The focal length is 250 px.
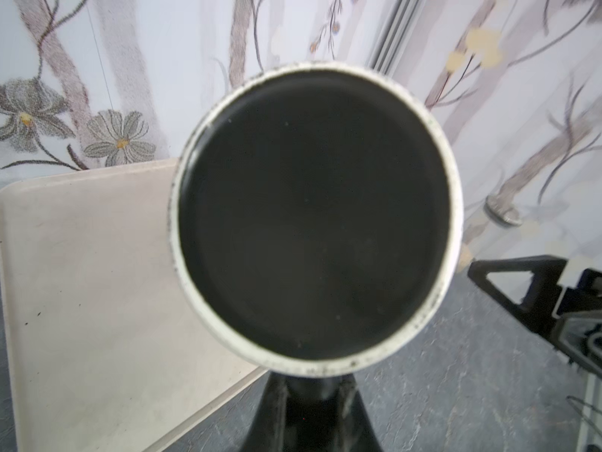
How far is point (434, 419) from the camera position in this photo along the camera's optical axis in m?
0.327

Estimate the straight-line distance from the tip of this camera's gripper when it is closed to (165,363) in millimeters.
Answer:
261

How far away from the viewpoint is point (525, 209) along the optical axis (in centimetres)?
51.4

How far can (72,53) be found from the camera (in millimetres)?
348

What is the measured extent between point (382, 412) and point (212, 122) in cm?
37.1

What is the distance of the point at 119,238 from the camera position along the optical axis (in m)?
0.361

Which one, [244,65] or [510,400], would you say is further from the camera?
[244,65]

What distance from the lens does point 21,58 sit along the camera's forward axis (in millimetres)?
326

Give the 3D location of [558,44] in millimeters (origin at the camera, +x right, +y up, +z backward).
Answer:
(450, 296, -415)

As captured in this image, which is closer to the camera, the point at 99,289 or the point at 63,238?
the point at 99,289

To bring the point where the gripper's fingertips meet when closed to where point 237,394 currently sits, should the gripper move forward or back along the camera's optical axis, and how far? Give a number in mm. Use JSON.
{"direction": "forward", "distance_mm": 194}

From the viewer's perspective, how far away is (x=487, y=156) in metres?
0.541

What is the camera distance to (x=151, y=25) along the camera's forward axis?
373 mm

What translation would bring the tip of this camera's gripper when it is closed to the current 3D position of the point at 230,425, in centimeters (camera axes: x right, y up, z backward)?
(-7.7, -14.6, -17.6)

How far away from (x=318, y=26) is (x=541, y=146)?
49.8cm

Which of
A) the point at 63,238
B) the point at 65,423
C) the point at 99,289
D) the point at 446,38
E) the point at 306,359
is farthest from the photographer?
the point at 446,38

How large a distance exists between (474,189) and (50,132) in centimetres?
80.5

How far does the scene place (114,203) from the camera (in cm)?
39.2

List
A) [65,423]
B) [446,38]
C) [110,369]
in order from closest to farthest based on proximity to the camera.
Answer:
1. [65,423]
2. [110,369]
3. [446,38]

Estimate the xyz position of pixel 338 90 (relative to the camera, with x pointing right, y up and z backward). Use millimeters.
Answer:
(10, 34, -67)

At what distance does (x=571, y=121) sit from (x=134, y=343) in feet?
2.452

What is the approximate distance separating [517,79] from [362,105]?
61.9 centimetres

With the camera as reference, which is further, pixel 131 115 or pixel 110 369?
pixel 131 115

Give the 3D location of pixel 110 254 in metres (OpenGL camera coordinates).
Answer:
(-0.250, -0.035, -0.344)

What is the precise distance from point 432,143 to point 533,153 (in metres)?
0.611

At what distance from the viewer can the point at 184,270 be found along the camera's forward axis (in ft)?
0.209

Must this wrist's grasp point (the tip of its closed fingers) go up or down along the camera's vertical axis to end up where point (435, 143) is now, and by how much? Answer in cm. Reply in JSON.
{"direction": "up", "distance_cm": 6.9}
